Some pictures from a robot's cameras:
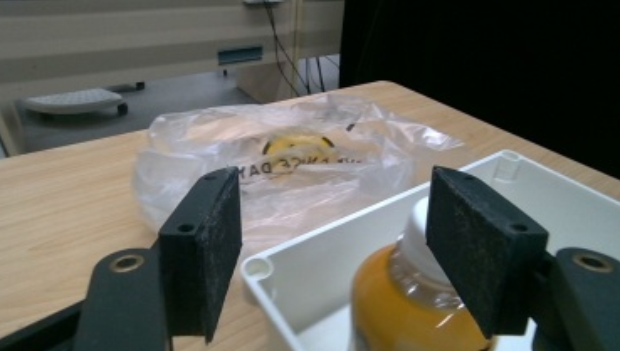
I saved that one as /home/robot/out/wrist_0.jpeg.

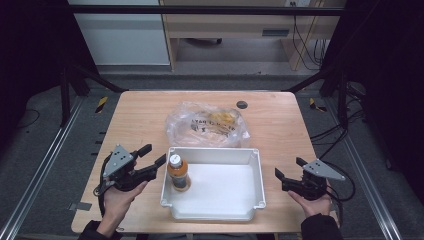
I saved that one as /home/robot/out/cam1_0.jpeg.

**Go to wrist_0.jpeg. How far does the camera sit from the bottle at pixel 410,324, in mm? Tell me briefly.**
132 millimetres or so.

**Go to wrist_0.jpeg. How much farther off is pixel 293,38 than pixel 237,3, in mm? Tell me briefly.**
221 millimetres behind.

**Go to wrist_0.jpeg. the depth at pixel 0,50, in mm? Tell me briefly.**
1099 millimetres from the camera.

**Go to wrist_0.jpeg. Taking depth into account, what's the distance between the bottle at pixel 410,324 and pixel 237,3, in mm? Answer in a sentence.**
It's about 1543 millimetres.

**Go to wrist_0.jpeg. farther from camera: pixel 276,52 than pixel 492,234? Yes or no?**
Yes.

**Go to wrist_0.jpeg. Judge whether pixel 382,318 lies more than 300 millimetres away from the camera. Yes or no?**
No.

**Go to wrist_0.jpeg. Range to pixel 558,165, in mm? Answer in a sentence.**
The depth is 516 millimetres.

